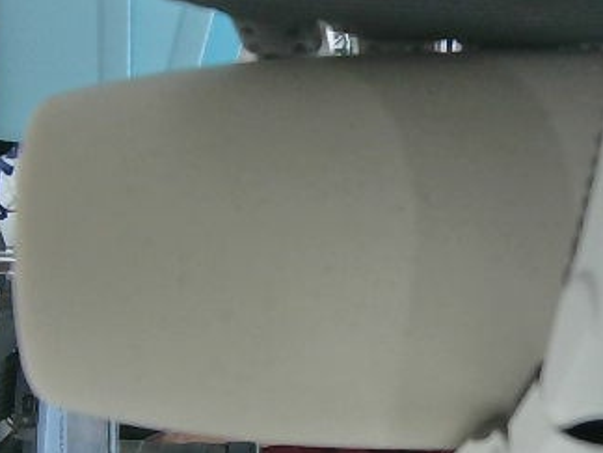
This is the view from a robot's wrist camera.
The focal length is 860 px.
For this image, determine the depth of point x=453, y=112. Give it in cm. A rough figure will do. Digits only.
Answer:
10
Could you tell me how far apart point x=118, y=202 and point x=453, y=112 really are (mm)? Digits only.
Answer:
42
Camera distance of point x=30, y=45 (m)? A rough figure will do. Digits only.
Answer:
0.55
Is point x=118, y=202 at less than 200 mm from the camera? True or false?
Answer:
true
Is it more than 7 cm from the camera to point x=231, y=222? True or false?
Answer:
true
